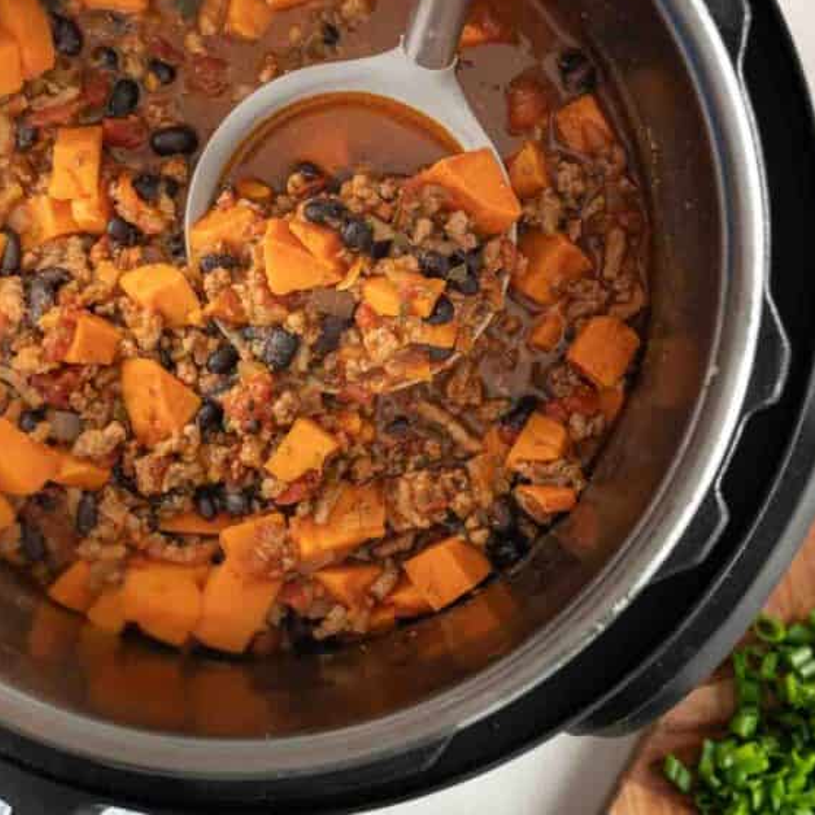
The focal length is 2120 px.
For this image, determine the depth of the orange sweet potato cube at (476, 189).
51.0 cm

